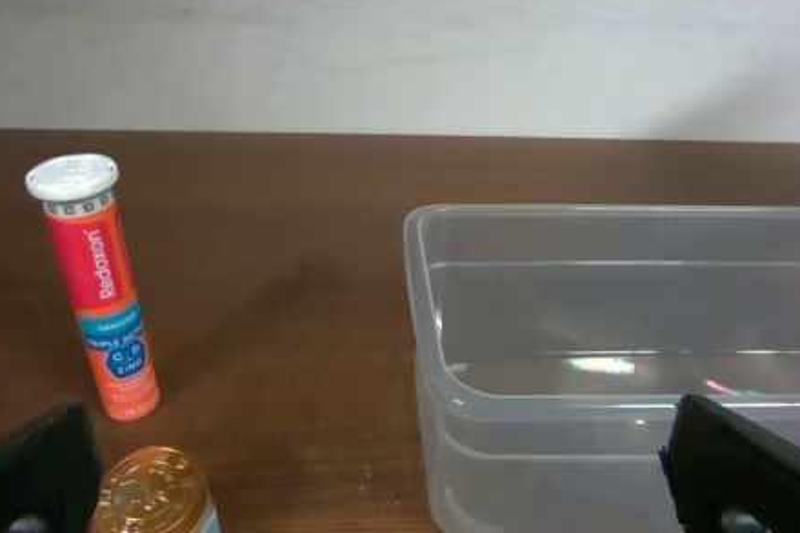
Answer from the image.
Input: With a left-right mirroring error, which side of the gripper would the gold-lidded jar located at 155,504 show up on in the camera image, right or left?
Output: Right.
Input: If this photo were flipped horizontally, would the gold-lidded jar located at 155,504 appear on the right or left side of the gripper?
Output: Right.
